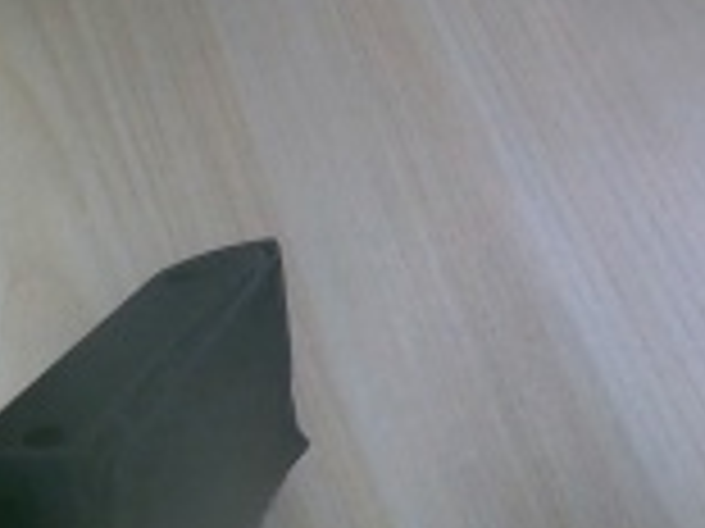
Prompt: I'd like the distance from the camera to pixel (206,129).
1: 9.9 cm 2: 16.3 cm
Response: 2

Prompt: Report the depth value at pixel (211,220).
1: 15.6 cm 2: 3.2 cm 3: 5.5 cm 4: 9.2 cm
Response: 1

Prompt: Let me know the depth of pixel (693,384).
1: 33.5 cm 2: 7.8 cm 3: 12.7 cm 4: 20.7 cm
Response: 3

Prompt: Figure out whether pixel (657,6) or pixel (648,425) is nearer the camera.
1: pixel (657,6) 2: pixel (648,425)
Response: 2

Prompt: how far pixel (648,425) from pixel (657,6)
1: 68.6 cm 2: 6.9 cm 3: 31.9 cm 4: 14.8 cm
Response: 2

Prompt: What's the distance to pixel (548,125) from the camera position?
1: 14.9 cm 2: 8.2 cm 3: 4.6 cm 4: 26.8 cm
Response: 1

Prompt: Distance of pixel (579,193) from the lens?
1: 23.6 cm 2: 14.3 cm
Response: 2

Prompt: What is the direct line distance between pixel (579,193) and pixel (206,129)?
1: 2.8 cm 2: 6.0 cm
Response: 2

